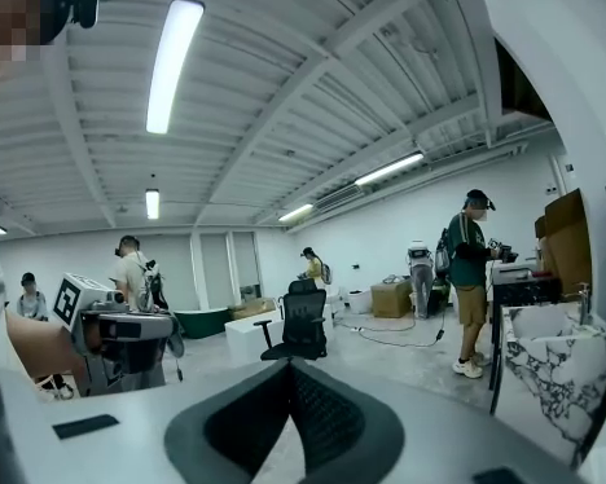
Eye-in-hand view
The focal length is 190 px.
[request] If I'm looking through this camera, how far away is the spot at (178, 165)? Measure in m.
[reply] 2.41 meters.
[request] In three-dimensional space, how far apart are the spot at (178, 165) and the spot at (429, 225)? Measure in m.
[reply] 4.43 meters.
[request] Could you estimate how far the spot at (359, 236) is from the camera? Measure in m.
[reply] 4.58 meters.
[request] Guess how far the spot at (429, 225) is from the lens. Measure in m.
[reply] 3.52 meters.
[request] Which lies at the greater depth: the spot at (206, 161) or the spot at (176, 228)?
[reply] The spot at (176, 228).
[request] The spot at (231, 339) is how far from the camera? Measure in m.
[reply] 2.35 meters.
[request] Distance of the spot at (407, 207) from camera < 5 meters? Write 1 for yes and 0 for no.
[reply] 1
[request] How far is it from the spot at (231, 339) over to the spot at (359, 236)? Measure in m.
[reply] 3.52 meters.
